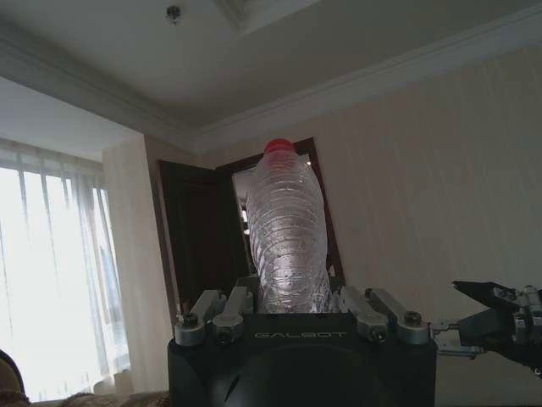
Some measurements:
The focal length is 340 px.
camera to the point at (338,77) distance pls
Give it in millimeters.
2451 mm
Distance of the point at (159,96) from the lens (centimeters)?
231.7 cm
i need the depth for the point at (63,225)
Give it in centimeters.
236.6 cm
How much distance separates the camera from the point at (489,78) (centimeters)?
216.8 cm
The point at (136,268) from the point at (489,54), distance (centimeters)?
271.7 cm
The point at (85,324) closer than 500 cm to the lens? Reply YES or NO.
YES
